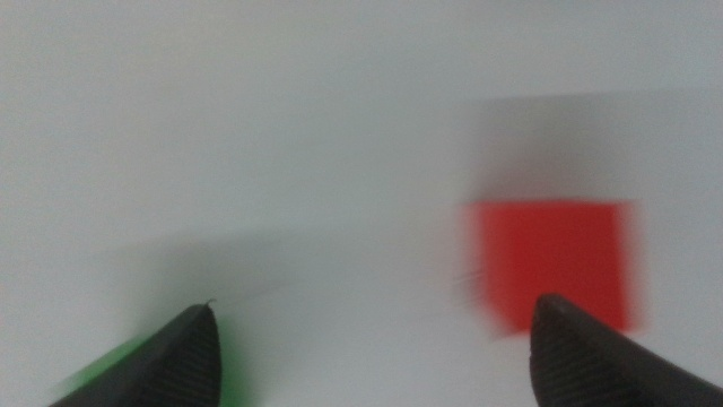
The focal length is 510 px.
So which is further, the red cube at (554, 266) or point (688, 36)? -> Point (688, 36).
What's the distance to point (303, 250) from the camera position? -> About 24.4 cm.
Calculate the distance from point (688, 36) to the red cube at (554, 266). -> About 14.2 cm.
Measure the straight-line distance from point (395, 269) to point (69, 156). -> About 16.3 cm.
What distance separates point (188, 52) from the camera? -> About 23.9 cm.
